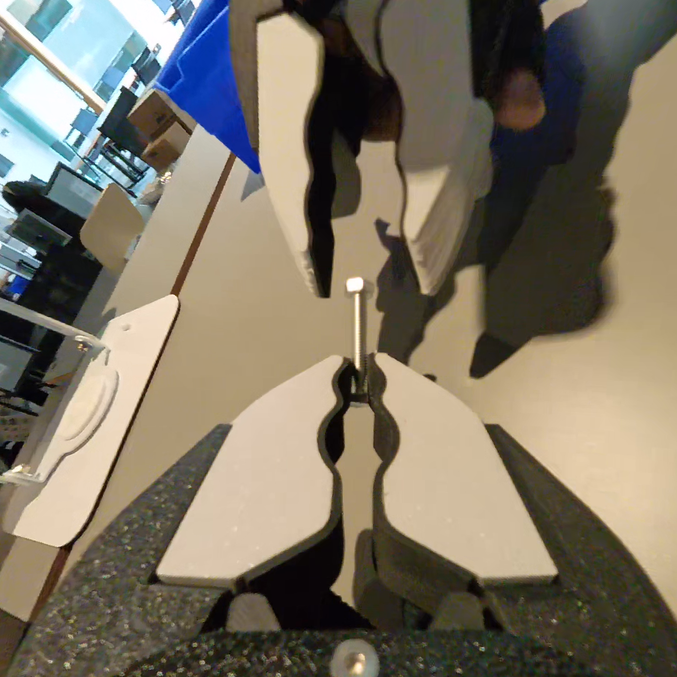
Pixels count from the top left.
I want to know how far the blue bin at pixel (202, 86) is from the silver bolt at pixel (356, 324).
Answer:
12.1 inches
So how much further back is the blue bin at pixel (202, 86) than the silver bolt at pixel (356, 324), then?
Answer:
8.4 inches
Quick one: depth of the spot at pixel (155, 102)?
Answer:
96.4 inches
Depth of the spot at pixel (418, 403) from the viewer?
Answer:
4.0 inches
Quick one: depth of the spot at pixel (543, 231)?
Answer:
7.1 inches
